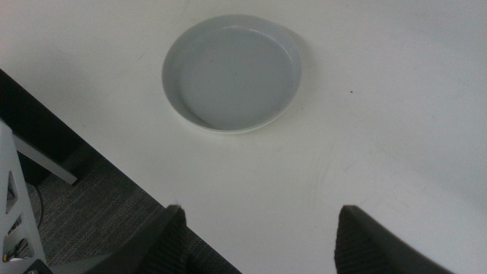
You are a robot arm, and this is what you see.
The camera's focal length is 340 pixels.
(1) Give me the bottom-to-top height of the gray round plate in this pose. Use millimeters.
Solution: around 23 mm
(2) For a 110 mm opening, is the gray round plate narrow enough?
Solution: no
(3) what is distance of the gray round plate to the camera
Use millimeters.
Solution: around 465 mm
